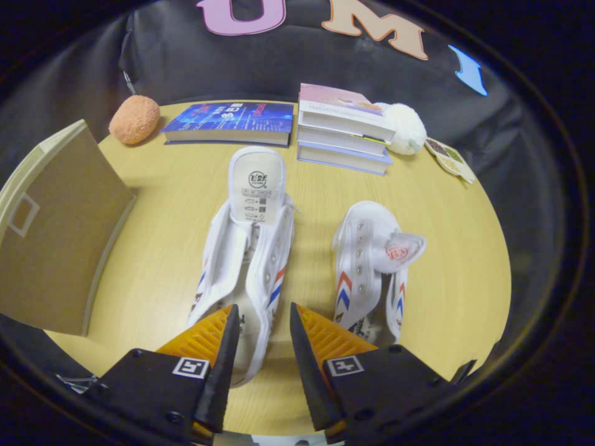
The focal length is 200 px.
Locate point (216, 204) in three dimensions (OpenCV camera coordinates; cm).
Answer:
(-10.8, -2.9, 25.8)

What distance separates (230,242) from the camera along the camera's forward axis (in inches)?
6.34

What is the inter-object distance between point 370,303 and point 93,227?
0.325 meters

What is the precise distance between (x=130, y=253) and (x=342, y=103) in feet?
1.472

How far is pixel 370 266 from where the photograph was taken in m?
0.159

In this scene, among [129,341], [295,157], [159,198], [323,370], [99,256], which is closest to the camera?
[323,370]

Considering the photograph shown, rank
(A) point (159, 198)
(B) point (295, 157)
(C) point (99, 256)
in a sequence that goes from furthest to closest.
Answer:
(B) point (295, 157), (A) point (159, 198), (C) point (99, 256)

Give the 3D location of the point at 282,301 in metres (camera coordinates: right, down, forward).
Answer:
(-0.013, 0.096, 0.200)

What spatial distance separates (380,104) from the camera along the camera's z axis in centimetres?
36.5

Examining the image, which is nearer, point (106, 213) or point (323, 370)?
point (323, 370)

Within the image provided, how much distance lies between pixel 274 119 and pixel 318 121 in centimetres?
11.3

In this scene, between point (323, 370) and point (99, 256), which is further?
point (99, 256)

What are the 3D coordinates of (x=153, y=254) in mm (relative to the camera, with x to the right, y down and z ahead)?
(-175, 43, 202)

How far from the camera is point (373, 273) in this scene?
0.505 feet

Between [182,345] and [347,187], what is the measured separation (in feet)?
1.008

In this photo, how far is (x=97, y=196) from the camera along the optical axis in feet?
0.533

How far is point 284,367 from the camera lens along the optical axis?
0.158 metres

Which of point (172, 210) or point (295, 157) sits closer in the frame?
point (172, 210)

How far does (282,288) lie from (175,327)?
130mm

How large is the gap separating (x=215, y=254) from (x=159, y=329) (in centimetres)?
13.3

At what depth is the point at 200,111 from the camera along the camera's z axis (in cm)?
36.4

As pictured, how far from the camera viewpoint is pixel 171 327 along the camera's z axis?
0.159 meters

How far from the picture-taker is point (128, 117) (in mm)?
276
